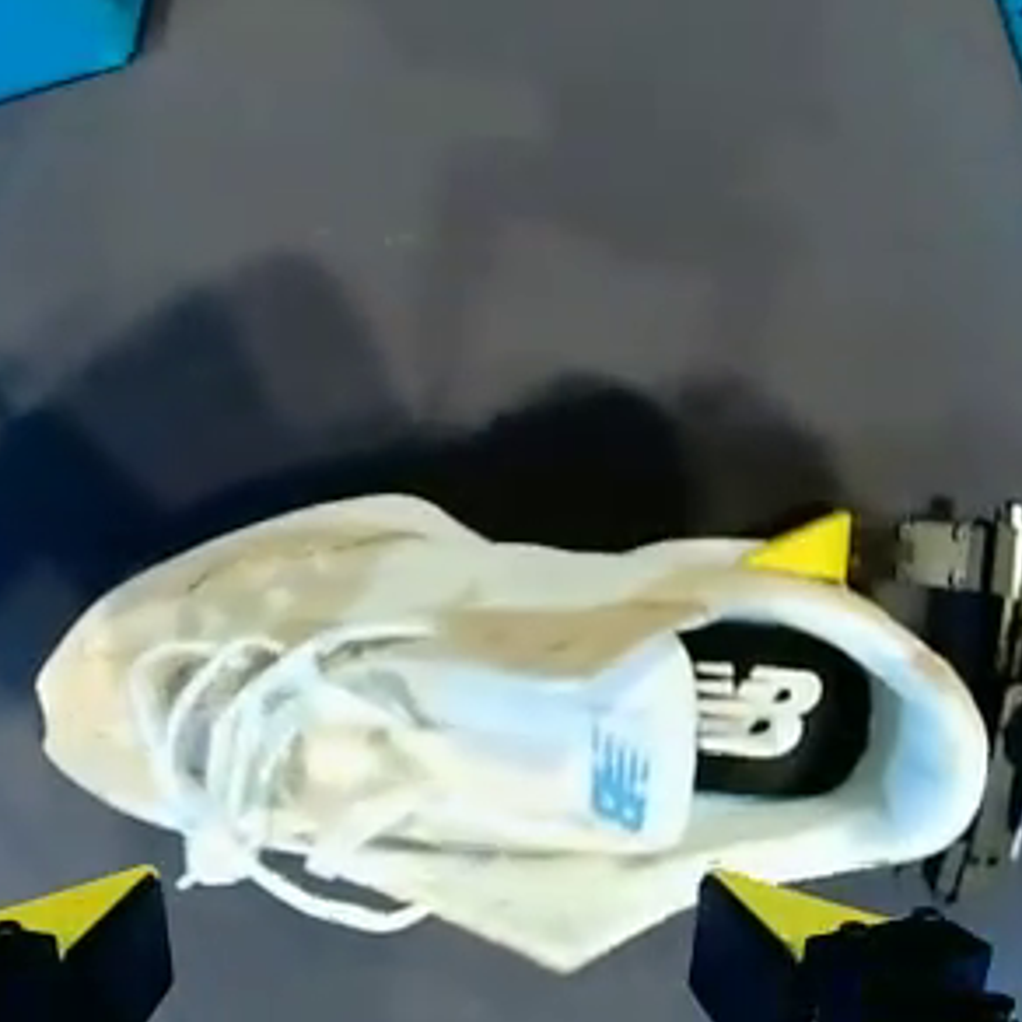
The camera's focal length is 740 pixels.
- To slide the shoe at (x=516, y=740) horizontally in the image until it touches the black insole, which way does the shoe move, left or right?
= right
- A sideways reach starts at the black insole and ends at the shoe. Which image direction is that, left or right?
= left
